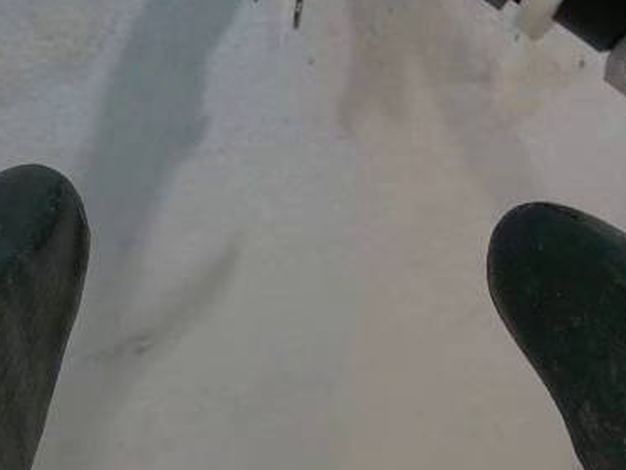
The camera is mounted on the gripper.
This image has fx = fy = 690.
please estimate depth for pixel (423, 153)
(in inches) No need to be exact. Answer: The camera is 16 inches from pixel (423, 153).
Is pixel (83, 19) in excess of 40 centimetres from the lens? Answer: no
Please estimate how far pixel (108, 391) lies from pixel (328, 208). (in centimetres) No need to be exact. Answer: 16 centimetres or so.
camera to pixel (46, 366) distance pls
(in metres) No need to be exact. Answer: 0.08 metres or so.
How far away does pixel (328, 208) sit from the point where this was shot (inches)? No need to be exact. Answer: Depth: 15 inches.
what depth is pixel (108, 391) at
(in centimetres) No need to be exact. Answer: The camera is 36 centimetres from pixel (108, 391).
